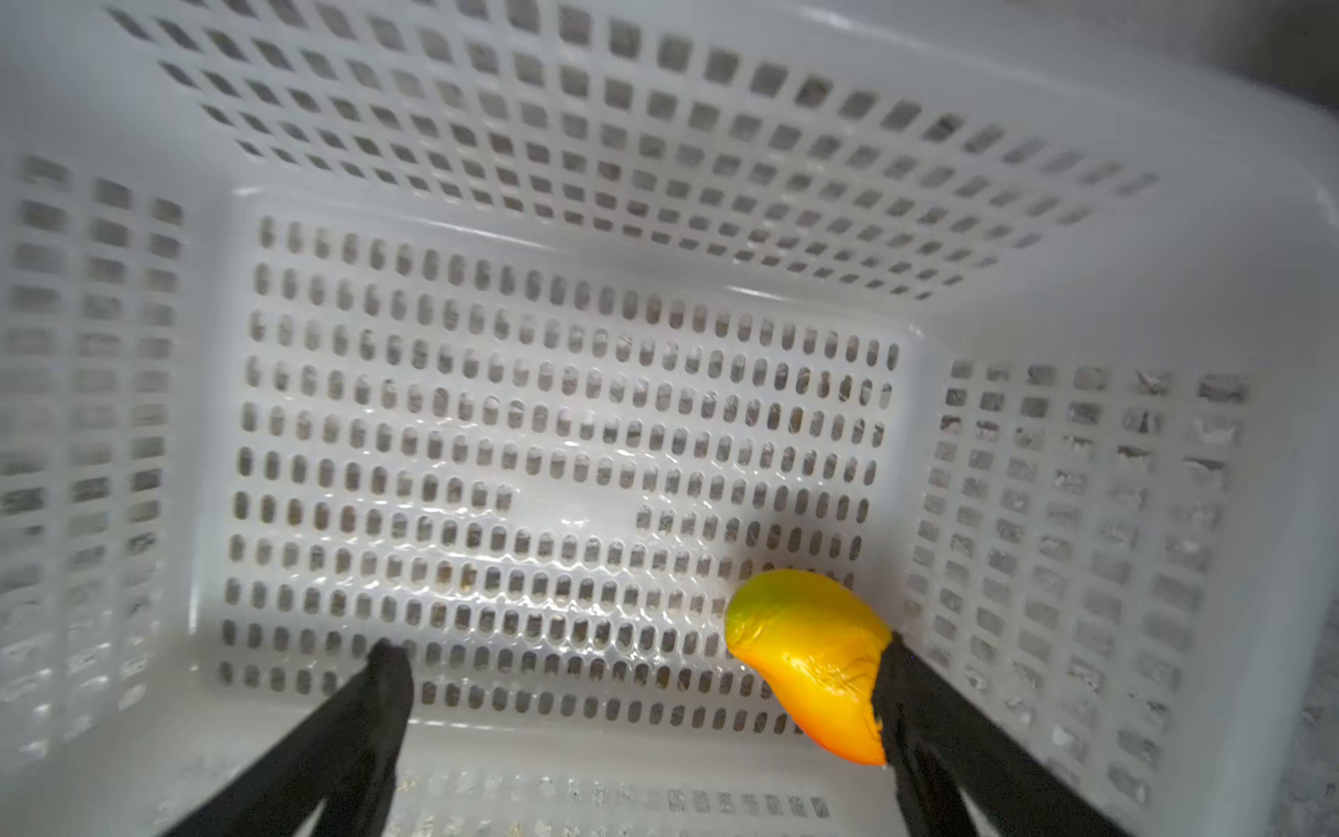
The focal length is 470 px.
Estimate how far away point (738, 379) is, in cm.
19.5
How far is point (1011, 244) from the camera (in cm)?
14.2
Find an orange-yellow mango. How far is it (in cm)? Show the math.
Position in the image: (804, 653)
Opposite edges: (782, 704), (877, 615)
Size in the image = √((877 - 782)² + (704 - 615)²) = 130 px
Actual size ≈ 4.6 cm
Depth = focal length · actual size / size in the image = 470 · 4.6 / 130 = 16.6 cm
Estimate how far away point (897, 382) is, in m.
0.200
